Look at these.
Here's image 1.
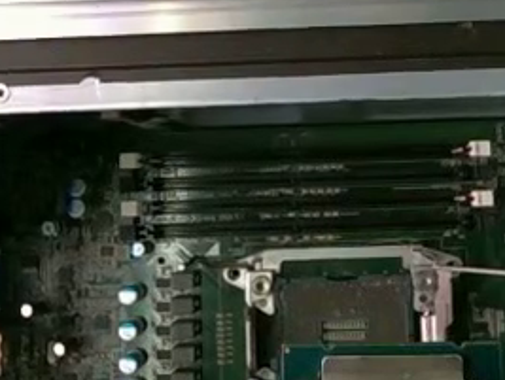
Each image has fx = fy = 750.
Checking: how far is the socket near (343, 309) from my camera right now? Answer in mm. Approximately 324 millimeters
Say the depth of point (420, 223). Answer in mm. Approximately 321 millimeters
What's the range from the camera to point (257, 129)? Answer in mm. Approximately 333 millimeters
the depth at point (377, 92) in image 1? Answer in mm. Approximately 179 millimeters
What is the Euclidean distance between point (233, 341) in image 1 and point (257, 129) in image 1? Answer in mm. Approximately 92 millimeters
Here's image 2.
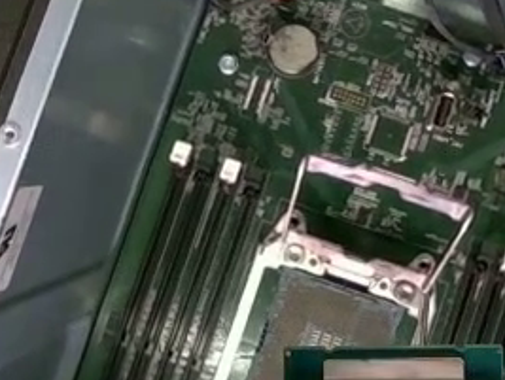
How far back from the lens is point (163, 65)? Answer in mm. Approximately 289 millimeters
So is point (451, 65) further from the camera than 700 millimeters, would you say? No
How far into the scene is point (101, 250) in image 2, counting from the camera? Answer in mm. Approximately 297 millimeters
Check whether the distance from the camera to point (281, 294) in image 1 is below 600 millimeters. Yes
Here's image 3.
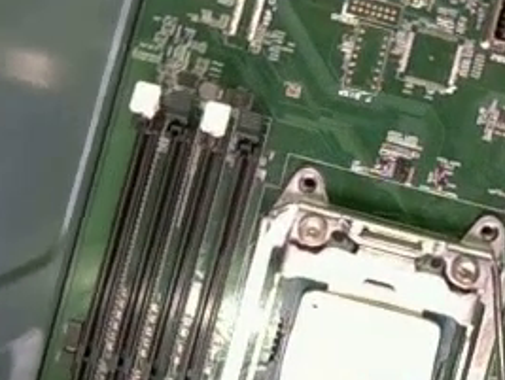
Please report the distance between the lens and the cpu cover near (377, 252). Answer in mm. Approximately 219 millimeters
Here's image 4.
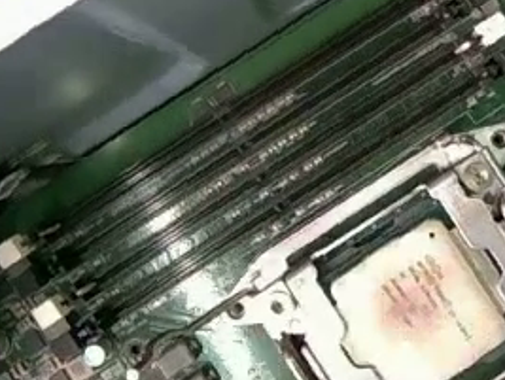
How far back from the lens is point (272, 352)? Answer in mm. Approximately 231 millimeters
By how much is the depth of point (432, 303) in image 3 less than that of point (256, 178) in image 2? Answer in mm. 79 millimeters
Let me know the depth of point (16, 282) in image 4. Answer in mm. Approximately 220 millimeters
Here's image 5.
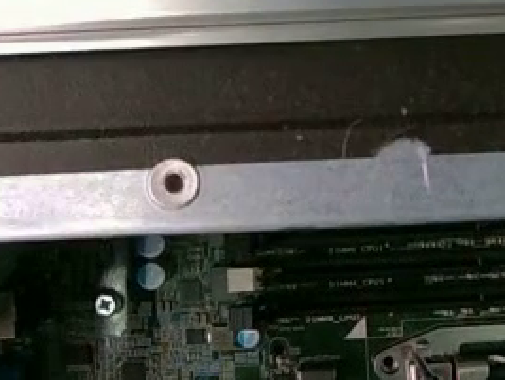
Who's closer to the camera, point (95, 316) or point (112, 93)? Point (112, 93)
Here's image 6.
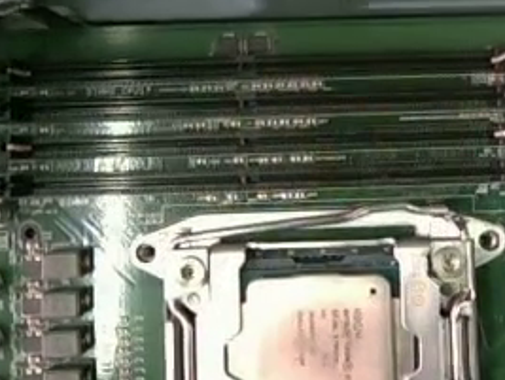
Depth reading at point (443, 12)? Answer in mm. Approximately 200 millimeters
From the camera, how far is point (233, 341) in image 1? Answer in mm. Approximately 334 millimeters
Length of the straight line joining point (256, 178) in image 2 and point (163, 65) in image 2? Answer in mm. Approximately 56 millimeters
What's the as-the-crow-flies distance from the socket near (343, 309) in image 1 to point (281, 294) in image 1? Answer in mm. Approximately 27 millimeters
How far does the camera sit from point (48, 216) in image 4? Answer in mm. Approximately 234 millimeters
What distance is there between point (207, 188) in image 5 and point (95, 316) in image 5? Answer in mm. Approximately 164 millimeters
